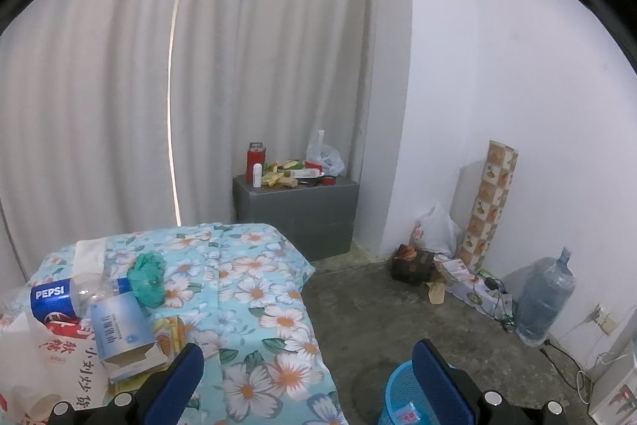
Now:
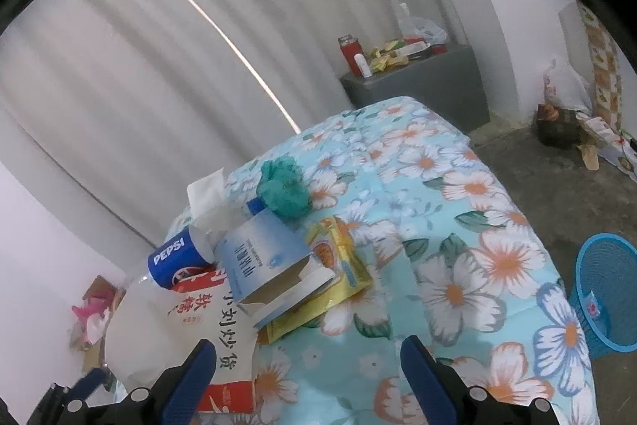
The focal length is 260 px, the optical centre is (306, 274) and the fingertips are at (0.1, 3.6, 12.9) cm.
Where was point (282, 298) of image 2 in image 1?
[131, 367]
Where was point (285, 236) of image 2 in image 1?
[140, 321]
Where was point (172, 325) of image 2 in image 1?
[42, 358]
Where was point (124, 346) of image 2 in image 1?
[11, 362]
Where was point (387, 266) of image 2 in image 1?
[204, 363]
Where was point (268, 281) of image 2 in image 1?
[123, 351]
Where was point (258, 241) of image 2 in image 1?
[121, 318]
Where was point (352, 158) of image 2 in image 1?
[205, 272]
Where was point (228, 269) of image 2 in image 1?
[95, 331]
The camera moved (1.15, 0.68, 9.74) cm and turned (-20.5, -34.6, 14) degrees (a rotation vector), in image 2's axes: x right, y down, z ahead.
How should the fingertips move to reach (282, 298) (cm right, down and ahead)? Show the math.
Same point in image 1: (131, 367)
Lens distortion: too large to triangulate
Estimated depth ≈ 17.9 cm
Right of the camera = (x - centre x) × depth / focal length = (282 - 306) × 17.9 / 260 = -1.7 cm
Down from the camera = (y - centre y) × depth / focal length = (298 - 274) × 17.9 / 260 = 1.7 cm
From the fingertips = (right, down, depth) - fingertips = (-1.7, 1.7, 17.9) - (0.1, 3.6, 12.9) = (-1.8, -1.9, 5.0) cm
Between the fingers? no
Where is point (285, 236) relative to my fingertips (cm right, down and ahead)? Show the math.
Same point in image 1: (140, 321)
Lens distortion: too large to triangulate
Estimated depth ≈ 22.4 cm
Right of the camera = (x - centre x) × depth / focal length = (285 - 306) × 22.4 / 260 = -1.8 cm
Down from the camera = (y - centre y) × depth / focal length = (236 - 274) × 22.4 / 260 = -3.3 cm
From the fingertips = (right, down, depth) - fingertips = (-1.8, -3.3, 22.4) - (0.1, 3.6, 12.9) = (-1.9, -6.9, 9.5) cm
Between the fingers? no
